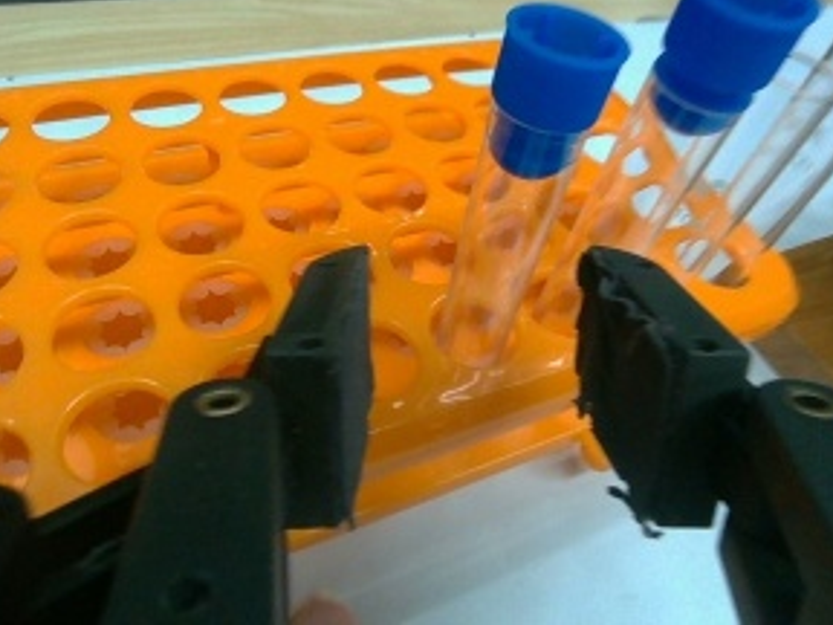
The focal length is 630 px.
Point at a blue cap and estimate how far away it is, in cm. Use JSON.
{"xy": [750, 7], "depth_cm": 7.8}
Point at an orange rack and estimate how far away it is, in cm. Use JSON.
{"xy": [67, 230], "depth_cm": 13.3}
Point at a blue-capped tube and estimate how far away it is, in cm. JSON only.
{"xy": [562, 50], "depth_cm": 8.3}
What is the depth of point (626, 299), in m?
0.082
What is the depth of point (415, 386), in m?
0.120
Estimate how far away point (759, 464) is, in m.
0.063
